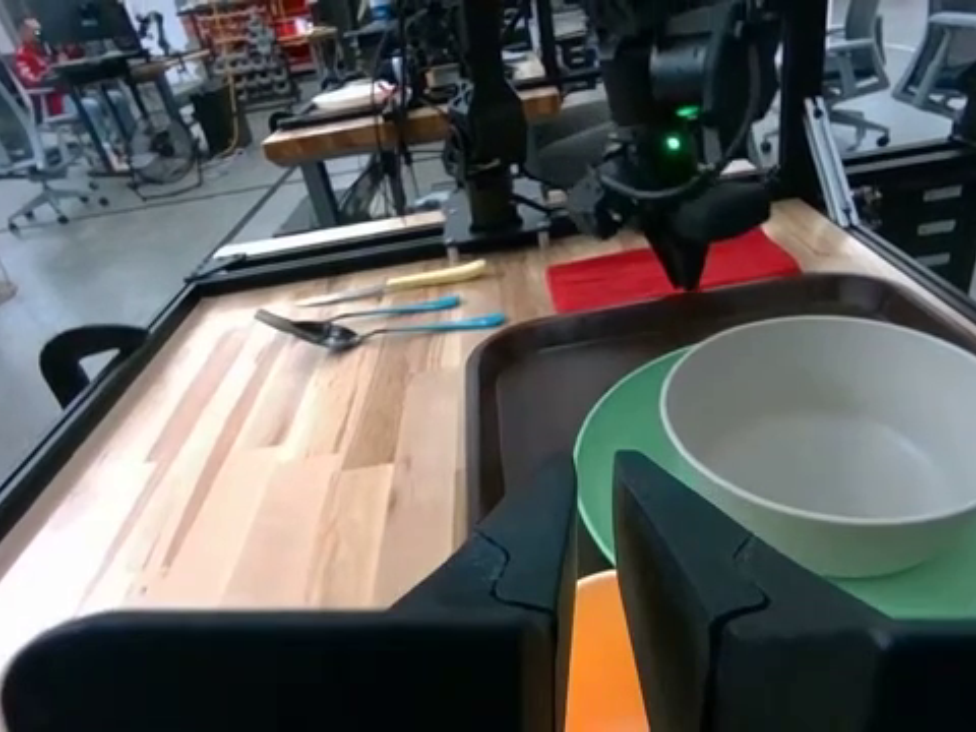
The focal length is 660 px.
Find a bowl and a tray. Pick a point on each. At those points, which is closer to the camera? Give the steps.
Bowl: at (850, 430), depth ≈ 40.0 cm
Tray: at (552, 362), depth ≈ 55.0 cm
Compare the depths: 40.0 < 55.0
Closer: bowl
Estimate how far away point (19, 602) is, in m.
0.402
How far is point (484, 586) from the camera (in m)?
0.063
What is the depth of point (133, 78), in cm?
433.7
